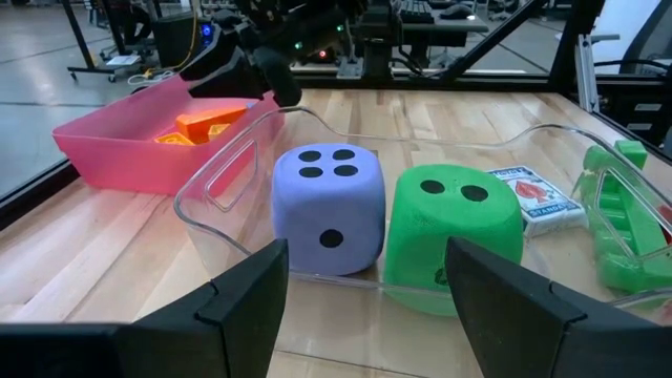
If the purple die at [328, 195] drifted to the right in the image and the orange brick at [194, 124] didn't move, would the two get closer horizontally?
Answer:
No
Would the purple die at [328, 195] take up more of the picture if it were relocated to the orange brick at [194, 124]'s position?
Answer:
No
Suppose a depth sensor's output is colored so far things are bright and near things are dark. Which of the purple die at [328, 195] or the orange brick at [194, 124] shows up darker?
Answer:
The purple die
If something were placed exactly halfway between the orange brick at [194, 124] and the purple die at [328, 195], would it appear to the right of the orange brick at [194, 124]?
Answer:
Yes
